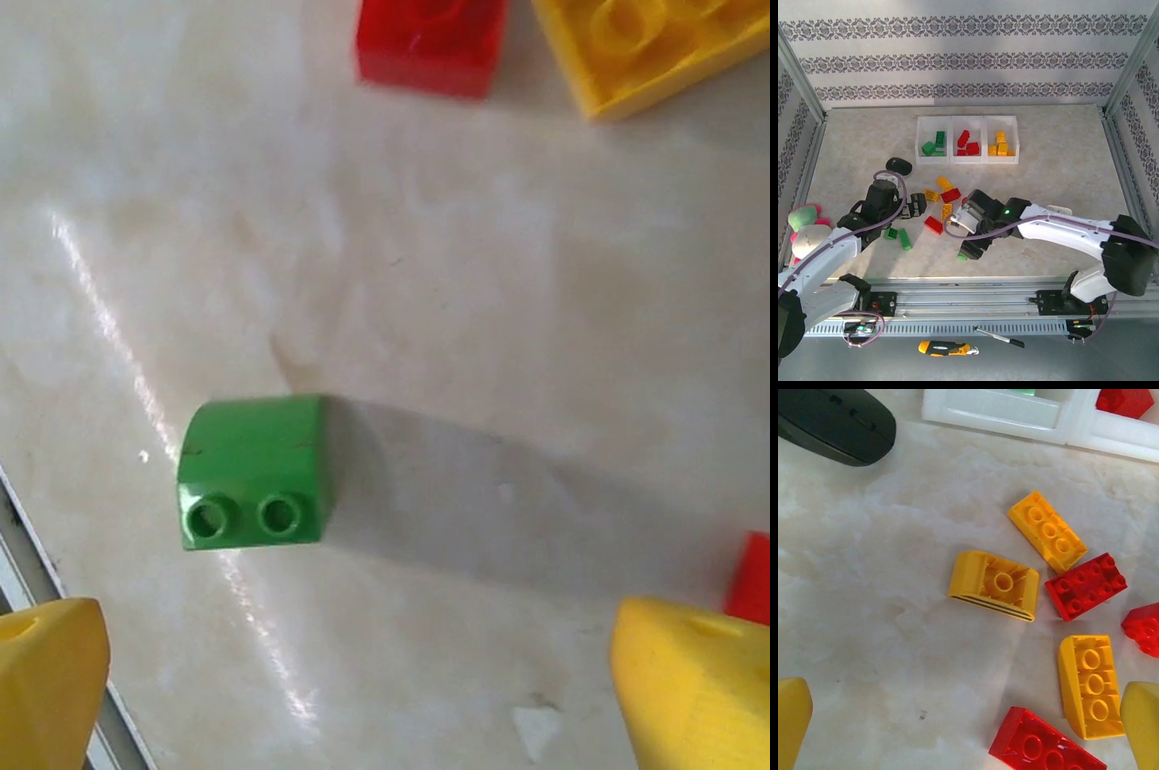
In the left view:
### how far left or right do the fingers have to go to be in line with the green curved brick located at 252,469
Left: 2.3 centimeters

